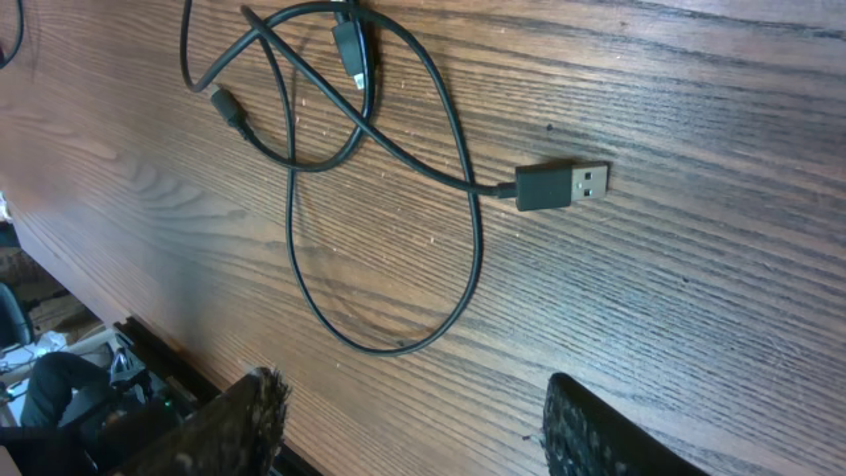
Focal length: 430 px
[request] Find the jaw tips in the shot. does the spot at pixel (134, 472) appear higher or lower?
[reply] The spot at pixel (134, 472) is lower in the shot.
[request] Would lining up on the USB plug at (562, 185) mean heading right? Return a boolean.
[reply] True
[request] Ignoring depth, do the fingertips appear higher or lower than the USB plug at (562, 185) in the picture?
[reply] The fingertips are lower in the picture.
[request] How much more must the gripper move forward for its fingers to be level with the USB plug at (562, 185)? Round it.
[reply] Still 7cm.
